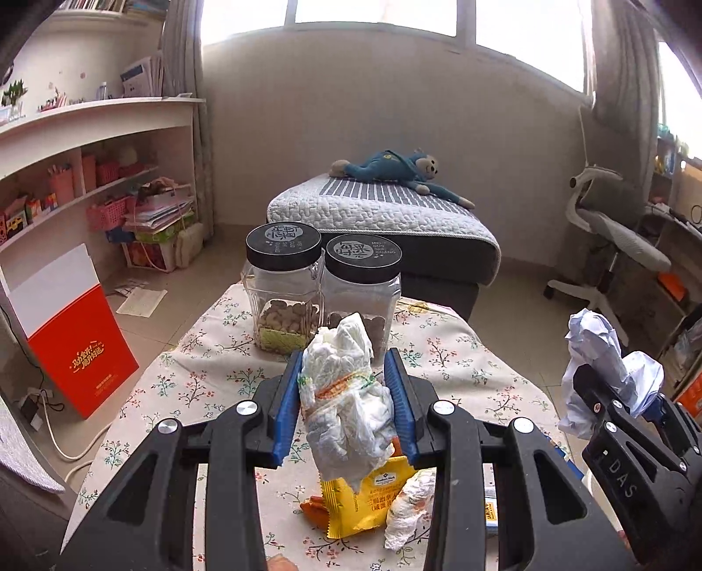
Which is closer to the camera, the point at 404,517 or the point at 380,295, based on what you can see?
the point at 404,517

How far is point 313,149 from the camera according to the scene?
1046 millimetres

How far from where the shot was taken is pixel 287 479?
0.223m

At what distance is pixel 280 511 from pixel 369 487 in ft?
0.302

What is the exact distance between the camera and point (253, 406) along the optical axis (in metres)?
0.075

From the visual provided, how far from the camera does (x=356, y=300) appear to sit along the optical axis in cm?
30.7

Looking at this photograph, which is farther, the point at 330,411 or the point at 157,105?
the point at 157,105

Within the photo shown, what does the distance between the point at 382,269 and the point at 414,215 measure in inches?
13.63

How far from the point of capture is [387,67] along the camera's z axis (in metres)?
0.816

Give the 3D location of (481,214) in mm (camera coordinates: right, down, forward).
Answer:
(631, -358, 1117)

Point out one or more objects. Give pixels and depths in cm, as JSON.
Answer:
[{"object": "white wad", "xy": [347, 395], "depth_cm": 8.7}]

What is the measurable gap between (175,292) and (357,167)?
0.806 m

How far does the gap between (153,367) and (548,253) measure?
1647mm

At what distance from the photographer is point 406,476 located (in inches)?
8.17

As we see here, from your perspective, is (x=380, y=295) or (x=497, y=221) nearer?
(x=380, y=295)

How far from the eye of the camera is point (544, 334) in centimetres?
84.2

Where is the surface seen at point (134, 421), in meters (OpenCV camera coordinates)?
(-0.268, 0.165, 0.234)

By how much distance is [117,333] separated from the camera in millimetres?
501
